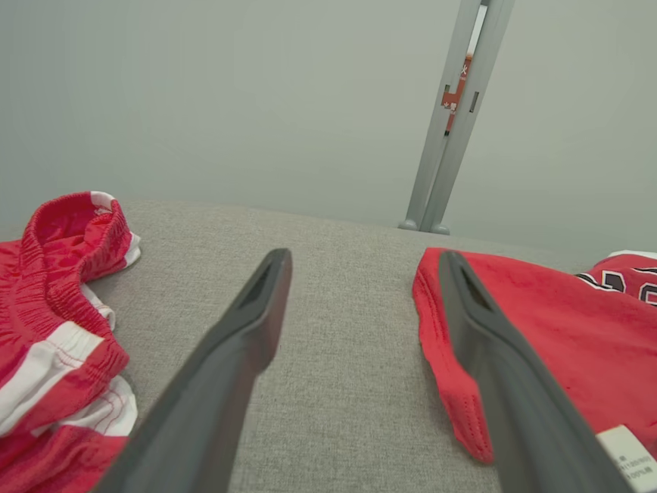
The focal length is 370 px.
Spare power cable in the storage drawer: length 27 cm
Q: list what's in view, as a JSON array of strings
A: ["red and white garment", "red cloth with lettering", "white label", "grey fabric surface", "grey metal upright", "two gripper fingers", "plain pale wall"]
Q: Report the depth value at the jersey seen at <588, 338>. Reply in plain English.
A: It's about 22.6 centimeters away.
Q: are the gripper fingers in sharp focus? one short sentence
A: No, they look soft and blurry compared with the cloth behind them.
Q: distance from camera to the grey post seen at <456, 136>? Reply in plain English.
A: 65.0 centimeters from the camera.
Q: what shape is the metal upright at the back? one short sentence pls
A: It's long, straight and narrow, with a slot running along it.
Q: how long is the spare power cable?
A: 27 cm
